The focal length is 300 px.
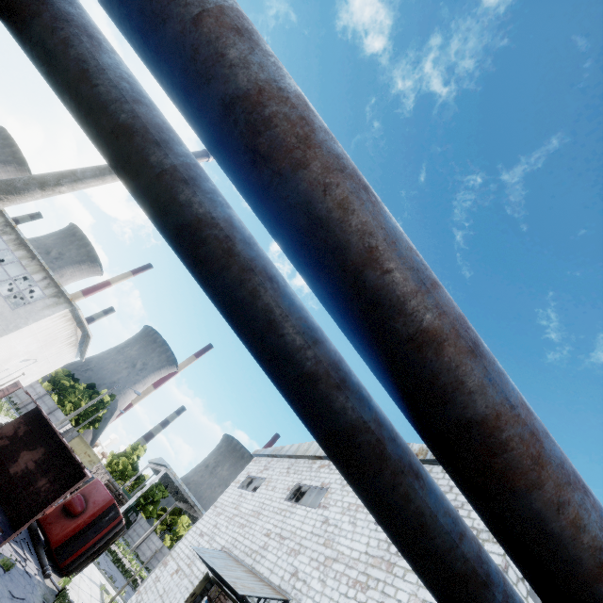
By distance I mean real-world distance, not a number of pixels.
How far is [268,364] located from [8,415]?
42.6 metres

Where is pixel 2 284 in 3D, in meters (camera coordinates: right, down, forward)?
(-47.25, -2.75, 47.62)

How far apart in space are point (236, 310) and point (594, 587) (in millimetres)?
2419

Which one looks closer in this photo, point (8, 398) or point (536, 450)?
point (536, 450)

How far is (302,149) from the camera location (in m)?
1.39

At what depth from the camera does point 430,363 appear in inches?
55.8

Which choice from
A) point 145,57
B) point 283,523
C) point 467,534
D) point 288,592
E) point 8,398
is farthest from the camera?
point 8,398

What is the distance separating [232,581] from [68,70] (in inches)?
543

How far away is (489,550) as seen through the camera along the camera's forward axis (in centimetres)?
751

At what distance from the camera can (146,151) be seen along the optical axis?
2146 mm

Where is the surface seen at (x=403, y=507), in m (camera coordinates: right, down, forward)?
(0.75, 1.52, 2.22)

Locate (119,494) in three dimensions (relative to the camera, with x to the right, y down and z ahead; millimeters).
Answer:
(-10006, 10574, 16547)

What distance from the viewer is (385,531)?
2.38 m

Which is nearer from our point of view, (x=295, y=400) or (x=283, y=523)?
(x=295, y=400)

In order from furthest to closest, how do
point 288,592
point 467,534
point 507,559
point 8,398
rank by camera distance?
point 8,398
point 288,592
point 507,559
point 467,534

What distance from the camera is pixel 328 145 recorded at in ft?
4.72

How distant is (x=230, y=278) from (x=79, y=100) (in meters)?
1.67

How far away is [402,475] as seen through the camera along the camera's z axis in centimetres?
224

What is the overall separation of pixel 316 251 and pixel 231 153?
0.64m

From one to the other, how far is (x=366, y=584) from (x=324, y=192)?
38.0ft

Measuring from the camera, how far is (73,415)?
3128 centimetres

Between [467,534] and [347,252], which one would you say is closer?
[347,252]

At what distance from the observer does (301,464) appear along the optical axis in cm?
1736
